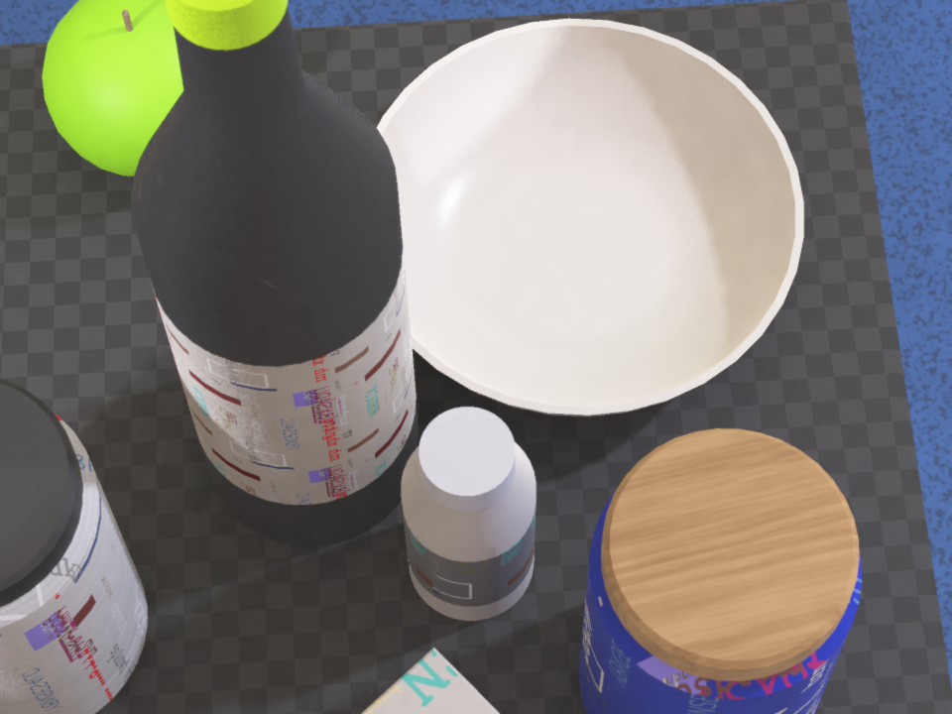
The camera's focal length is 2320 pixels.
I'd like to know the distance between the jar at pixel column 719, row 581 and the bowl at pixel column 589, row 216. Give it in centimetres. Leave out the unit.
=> 23.0
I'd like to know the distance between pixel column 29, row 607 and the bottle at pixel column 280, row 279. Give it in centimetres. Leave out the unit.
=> 13.1
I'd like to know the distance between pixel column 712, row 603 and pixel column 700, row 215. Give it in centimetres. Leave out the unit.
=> 23.1
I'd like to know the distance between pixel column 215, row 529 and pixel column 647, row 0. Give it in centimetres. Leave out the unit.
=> 119.7
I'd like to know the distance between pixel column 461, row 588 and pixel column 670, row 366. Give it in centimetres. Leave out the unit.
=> 11.8
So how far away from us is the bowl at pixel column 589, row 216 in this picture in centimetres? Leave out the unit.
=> 86.2
